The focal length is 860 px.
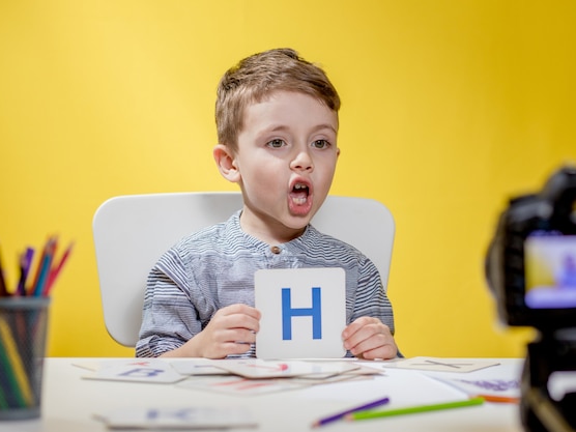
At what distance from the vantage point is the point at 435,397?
33.6 inches

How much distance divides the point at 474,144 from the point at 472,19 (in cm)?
41

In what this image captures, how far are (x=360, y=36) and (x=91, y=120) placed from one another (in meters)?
0.88

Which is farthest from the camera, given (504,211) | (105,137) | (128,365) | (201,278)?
(105,137)

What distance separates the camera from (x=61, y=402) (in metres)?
0.81

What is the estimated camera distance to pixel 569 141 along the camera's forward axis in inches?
111

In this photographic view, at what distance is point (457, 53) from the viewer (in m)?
2.78

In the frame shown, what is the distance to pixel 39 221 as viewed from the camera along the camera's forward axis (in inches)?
105

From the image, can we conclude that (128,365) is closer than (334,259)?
Yes

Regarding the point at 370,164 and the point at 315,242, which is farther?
the point at 370,164

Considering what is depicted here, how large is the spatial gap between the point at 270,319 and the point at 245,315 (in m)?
0.04

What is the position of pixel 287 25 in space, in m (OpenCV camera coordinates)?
(0.00, -0.60, 2.71)

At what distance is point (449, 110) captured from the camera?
278cm

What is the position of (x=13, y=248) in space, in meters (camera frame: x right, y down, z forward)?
(-0.84, 0.10, 2.66)

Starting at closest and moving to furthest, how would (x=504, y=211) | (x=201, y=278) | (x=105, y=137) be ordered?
1. (x=504, y=211)
2. (x=201, y=278)
3. (x=105, y=137)

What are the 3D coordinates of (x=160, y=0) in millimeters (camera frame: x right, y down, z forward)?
(-401, -675, 2711)

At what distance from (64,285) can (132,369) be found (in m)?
1.72

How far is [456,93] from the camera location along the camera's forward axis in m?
2.78

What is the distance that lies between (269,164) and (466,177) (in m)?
1.26

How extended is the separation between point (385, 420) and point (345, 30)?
84.8 inches

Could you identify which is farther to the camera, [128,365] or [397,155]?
[397,155]

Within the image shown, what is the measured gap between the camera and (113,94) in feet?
8.85

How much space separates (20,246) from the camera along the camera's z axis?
2654 millimetres
